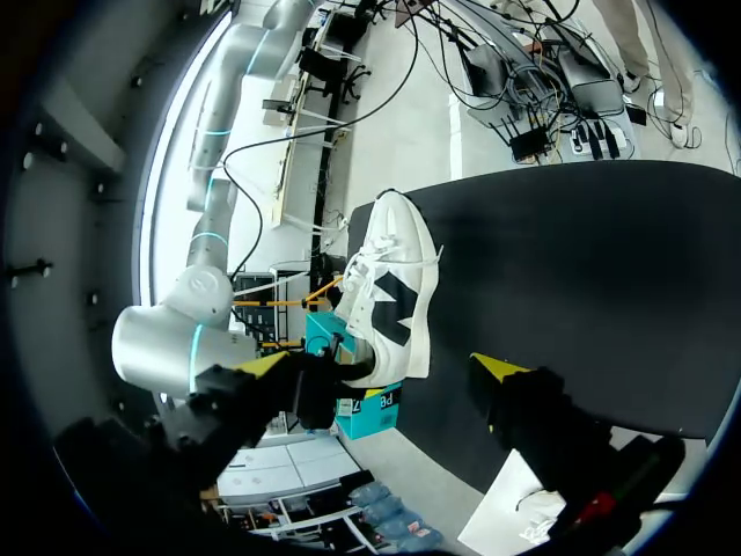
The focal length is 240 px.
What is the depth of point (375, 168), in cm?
227.6
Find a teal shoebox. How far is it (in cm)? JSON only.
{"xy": [361, 417], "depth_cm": 57.3}
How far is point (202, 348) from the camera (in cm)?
20.3
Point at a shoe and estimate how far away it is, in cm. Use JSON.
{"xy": [389, 283], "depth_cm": 31.1}
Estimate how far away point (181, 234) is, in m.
2.391
